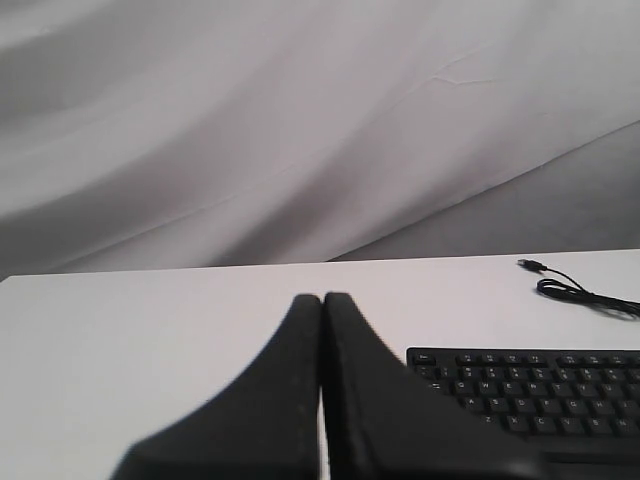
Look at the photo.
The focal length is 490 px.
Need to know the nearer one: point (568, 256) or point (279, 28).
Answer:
point (568, 256)
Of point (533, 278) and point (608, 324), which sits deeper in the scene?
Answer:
point (533, 278)
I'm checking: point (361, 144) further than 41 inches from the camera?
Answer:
No
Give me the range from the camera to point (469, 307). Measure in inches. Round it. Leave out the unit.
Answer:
18
